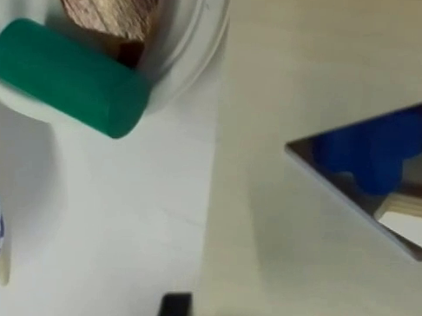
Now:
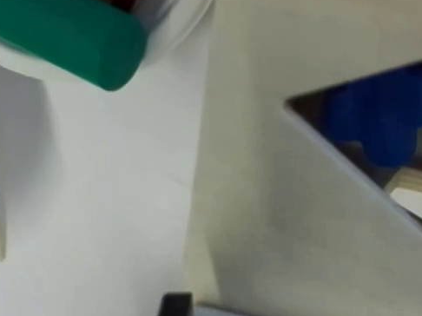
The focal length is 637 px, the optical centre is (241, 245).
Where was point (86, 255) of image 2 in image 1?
[85, 281]
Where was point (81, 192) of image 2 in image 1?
[82, 223]
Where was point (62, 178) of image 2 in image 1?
[65, 210]
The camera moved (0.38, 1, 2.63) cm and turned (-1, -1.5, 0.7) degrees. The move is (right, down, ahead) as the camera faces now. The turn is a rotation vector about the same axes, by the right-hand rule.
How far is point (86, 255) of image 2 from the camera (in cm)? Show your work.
Same point in image 1: (85, 281)
Lens distortion: small
Without the rotation = (85, 281) rotated by (1, 1.5, -0.7) degrees = (103, 271)
Shift in x = 103 − 86 = 17 px
Pixels from centre = 103 − 241 = -138 px
Depth = (focal length × move right − pixels from centre × move ahead) ÷ shift = (637 × 0.38 − (-138) × 2.63) ÷ 17 = (242.06 − (-362.94)) ÷ 17 = 605 ÷ 17 = 35.6 cm
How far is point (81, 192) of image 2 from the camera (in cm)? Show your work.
Same point in image 1: (82, 223)
Lens distortion: small
Without the rotation = (82, 223) rotated by (1, 1.5, -0.7) degrees = (99, 214)
Shift in y = 214 − 192 = 22 px
Pixels from centre = 214 − 245 = -31 px
Depth = (focal length × move down − pixels from centre × move ahead) ÷ shift = (637 × 1 − (-31) × 2.63) ÷ 22 = (637 − (-81.53)) ÷ 22 = 718.53 ÷ 22 = 32.7 cm
